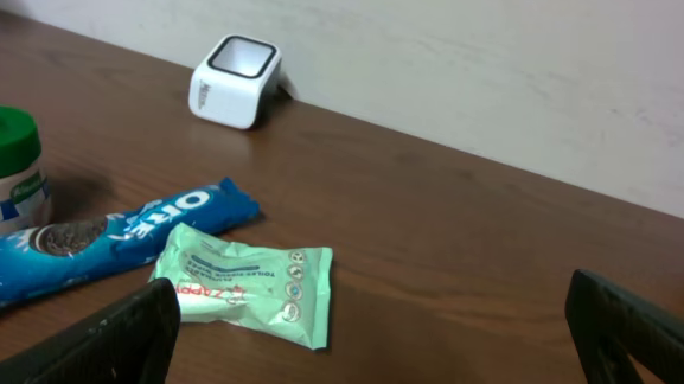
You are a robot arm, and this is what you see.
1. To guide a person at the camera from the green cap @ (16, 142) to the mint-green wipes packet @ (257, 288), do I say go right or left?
Right
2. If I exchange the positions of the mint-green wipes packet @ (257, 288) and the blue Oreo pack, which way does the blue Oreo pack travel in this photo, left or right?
Right
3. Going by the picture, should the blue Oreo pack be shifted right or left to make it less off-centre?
Right
